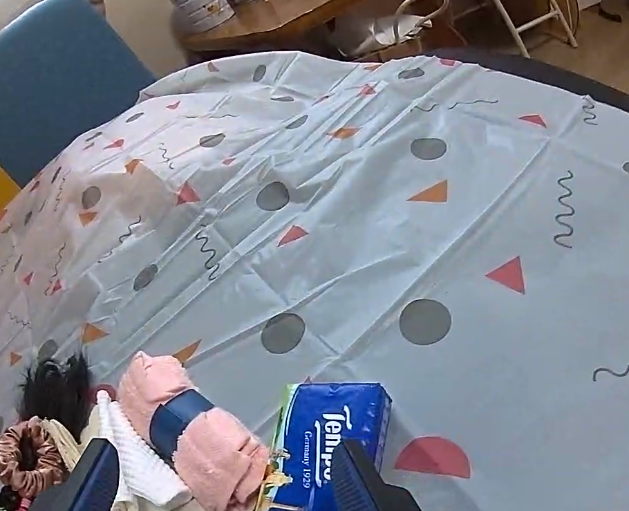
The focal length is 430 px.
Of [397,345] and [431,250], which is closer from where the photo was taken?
[397,345]

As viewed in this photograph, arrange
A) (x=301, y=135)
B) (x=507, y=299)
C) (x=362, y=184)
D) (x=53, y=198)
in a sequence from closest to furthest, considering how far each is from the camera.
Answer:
(x=507, y=299) < (x=362, y=184) < (x=301, y=135) < (x=53, y=198)

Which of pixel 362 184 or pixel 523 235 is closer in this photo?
pixel 523 235

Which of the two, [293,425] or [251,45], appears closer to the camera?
[293,425]

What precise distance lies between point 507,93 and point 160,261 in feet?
1.216

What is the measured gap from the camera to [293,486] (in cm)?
17.3

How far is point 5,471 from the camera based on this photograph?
7.56 inches

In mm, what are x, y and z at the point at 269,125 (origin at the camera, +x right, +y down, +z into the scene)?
(-46, -150, 472)

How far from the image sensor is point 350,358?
0.794ft

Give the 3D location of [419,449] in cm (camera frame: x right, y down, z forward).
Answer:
(5.6, 9.2, 19.0)

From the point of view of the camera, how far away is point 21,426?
23.2cm

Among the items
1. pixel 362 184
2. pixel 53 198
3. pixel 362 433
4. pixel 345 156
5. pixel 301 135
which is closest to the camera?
pixel 362 433

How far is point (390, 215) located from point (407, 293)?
0.073 m

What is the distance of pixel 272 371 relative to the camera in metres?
0.256

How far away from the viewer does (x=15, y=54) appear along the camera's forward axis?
2.213 ft

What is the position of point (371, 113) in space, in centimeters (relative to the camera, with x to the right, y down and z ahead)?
(6.1, -14.1, 40.6)

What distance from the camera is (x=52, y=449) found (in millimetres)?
222

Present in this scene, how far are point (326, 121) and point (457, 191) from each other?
18.1 cm

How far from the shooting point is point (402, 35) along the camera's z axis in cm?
83.7

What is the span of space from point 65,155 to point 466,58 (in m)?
0.596

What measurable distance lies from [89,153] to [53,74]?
37.1 centimetres

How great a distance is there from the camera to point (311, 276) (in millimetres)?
298

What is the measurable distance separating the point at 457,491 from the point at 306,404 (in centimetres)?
8.8
